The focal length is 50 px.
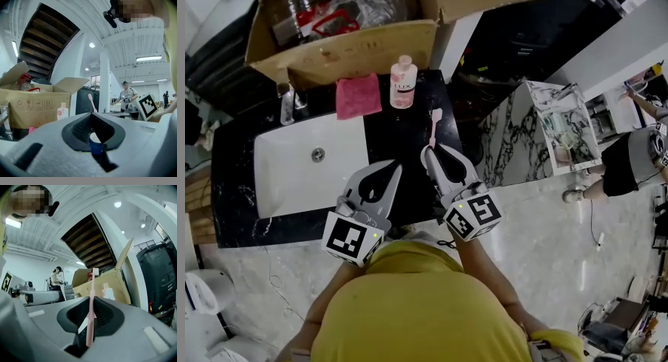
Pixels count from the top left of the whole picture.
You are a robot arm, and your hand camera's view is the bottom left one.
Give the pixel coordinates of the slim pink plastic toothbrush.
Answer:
[91,303]

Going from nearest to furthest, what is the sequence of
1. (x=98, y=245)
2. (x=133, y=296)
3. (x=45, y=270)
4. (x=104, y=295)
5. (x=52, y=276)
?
(x=104, y=295), (x=133, y=296), (x=52, y=276), (x=98, y=245), (x=45, y=270)

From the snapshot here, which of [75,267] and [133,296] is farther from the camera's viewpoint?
[75,267]

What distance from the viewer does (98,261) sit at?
6.910ft

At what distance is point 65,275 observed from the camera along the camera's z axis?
289.9 centimetres

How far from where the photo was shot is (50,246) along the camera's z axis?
1549mm

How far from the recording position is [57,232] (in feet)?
3.807

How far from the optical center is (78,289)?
54.0cm

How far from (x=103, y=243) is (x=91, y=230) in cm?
57.0

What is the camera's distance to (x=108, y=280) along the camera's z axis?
35.9 centimetres

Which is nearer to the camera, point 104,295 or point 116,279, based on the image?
point 104,295

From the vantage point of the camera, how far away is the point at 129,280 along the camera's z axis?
32.29 inches

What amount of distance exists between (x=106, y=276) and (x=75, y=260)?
2842mm

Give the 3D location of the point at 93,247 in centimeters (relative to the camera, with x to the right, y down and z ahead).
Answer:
(17.1, -95.1, 174.8)

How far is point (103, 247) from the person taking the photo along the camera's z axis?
5.716ft

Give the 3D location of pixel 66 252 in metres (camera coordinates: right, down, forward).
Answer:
(-1.108, -1.018, 2.432)

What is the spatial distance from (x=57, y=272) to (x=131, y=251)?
1.848 meters

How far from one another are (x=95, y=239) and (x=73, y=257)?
1.629 m
